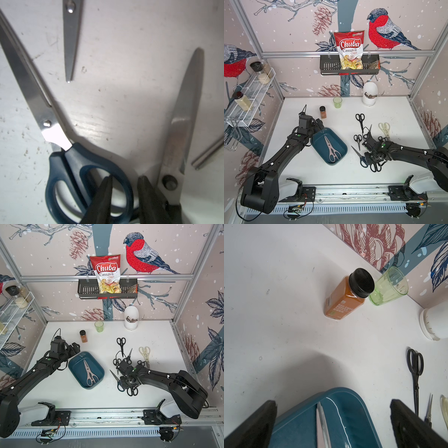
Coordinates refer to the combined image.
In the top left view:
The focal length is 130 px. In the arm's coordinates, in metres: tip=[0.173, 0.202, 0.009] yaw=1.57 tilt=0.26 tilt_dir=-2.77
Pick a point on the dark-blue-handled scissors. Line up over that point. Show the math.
Dark-blue-handled scissors: at (68, 159)
Spot straight below the gripper: (123, 183)
Gap right in the picture ≈ -0.039 m
Gap up in the picture ≈ 0.020 m
Picture right, in the arm's axes = (cos(yaw), sin(yaw)) = (cos(1.57), sin(1.57)) = (0.001, 1.000)
Picture up, in the arm's axes = (-sin(yaw), cos(yaw)) = (-1.000, 0.001)
Move = gap right * picture right + gap up * picture up = -0.039 * (0.001, 1.000) + 0.020 * (-1.000, 0.001) = (-0.020, -0.039) m
Target = tip + move = (0.173, 0.202) + (-0.020, -0.039) = (0.153, 0.163) m
Distance to move = sqrt((-0.020)^2 + (-0.039)^2) = 0.044 m
Lined up already (within 0.02 m)? 0.044 >= 0.02, so no
